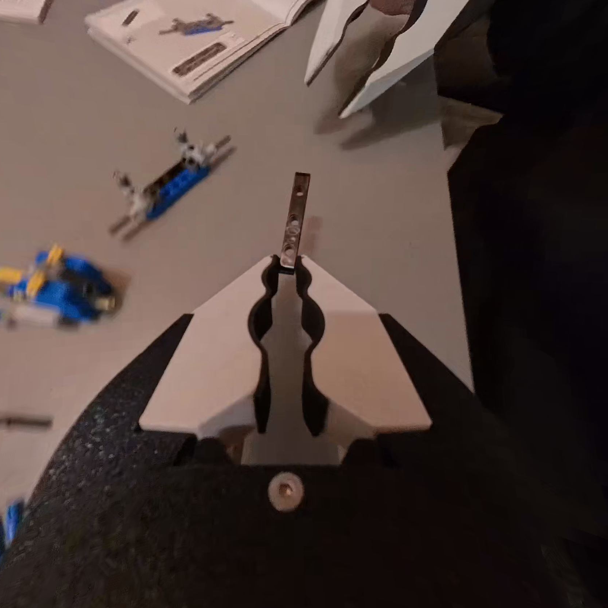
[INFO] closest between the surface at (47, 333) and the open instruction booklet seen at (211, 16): the surface at (47, 333)
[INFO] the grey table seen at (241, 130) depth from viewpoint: 9 inches
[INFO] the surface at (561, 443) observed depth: 7 inches
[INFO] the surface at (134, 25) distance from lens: 9 inches
